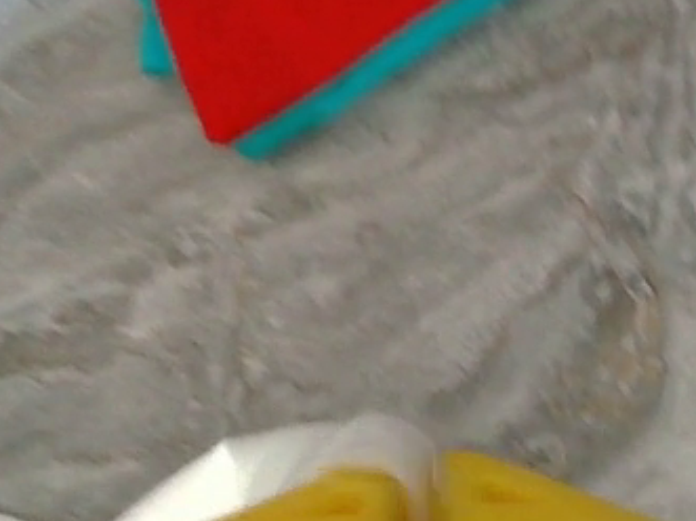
Operator: Does the spot at (528, 438) fall at a range of less than 76 cm from the camera?
Robot: Yes.
Operator: Say the depth of the spot at (503, 167). I need it in centimetres.
Robot: About 40.1 cm.
Operator: Estimate the real-world distance between the spot at (528, 438) and the spot at (444, 509). I need it in centimetres.
Robot: About 29.1 cm.
Operator: Range to the spot at (272, 49), in centimetres?
Robot: About 43.1 cm.
